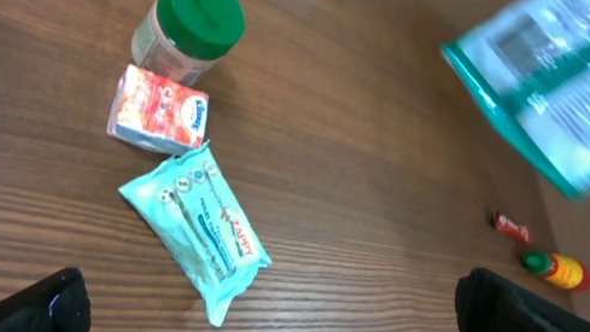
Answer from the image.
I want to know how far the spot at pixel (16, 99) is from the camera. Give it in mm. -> 262mm from the camera.
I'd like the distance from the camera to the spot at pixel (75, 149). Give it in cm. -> Approximately 28.0cm.
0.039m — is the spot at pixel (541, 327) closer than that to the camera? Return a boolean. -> False
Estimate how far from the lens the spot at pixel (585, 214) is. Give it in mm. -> The depth is 848mm.
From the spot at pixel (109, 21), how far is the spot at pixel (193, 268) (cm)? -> ~22.1cm
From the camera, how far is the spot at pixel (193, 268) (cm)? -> Its depth is about 29.2cm.
